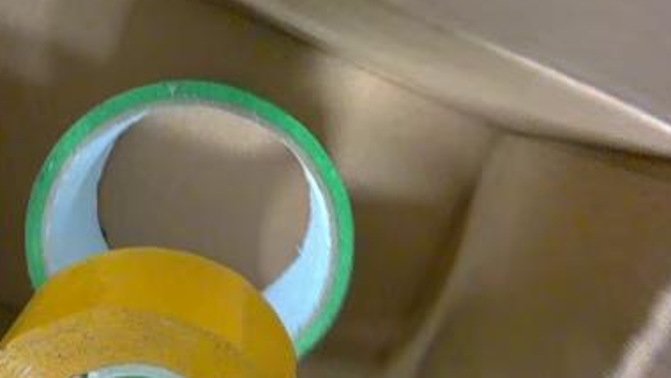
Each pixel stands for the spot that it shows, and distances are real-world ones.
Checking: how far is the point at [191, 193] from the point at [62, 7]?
Roughly 0.08m
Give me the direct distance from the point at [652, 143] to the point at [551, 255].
Roughly 0.04m
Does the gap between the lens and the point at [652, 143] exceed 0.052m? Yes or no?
Yes
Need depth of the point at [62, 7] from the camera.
Roughly 0.18m
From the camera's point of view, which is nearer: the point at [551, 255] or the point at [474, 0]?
The point at [474, 0]
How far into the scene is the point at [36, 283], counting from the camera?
Roughly 0.15m
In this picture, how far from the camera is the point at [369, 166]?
Roughly 0.21m
